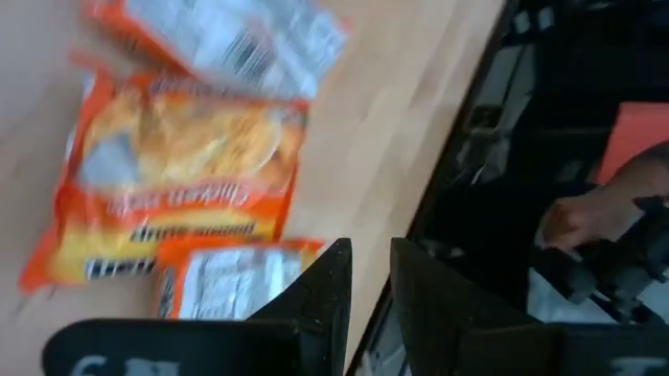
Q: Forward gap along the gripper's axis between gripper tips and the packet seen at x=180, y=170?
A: Approx. 2.9 inches
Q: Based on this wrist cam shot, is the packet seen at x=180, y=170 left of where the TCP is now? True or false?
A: True
